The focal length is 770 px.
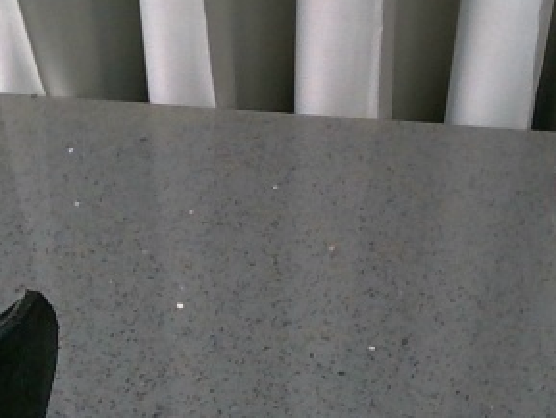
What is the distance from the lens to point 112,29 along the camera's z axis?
2.231 feet

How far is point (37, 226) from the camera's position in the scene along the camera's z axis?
0.529 m

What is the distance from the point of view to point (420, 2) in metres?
0.616

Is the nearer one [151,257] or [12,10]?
[151,257]

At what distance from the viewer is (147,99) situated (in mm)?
719

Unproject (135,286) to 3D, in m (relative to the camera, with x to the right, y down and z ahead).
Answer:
(-0.088, 0.047, 0.479)

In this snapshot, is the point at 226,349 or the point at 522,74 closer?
the point at 226,349

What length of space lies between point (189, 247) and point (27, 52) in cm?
26.1

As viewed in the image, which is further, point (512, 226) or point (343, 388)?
point (512, 226)

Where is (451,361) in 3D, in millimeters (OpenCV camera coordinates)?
(96, 84, 430)

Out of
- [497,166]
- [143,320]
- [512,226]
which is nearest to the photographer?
[143,320]

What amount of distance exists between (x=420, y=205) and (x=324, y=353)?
0.164 metres

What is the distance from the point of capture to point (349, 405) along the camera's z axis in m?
0.404

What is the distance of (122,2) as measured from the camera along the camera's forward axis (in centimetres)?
66.1

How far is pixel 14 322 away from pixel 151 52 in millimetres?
585

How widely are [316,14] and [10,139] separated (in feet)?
0.881

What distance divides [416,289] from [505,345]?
6.4 cm

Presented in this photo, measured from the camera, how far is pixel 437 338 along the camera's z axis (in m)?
0.445

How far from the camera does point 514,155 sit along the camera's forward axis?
2.015 feet

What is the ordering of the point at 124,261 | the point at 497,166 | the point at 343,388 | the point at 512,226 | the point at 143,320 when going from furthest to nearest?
the point at 497,166, the point at 512,226, the point at 124,261, the point at 143,320, the point at 343,388

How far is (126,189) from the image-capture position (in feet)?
1.856

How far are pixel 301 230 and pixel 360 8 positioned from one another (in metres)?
0.190

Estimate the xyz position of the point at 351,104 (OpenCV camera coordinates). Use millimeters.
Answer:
(63, -90, 659)
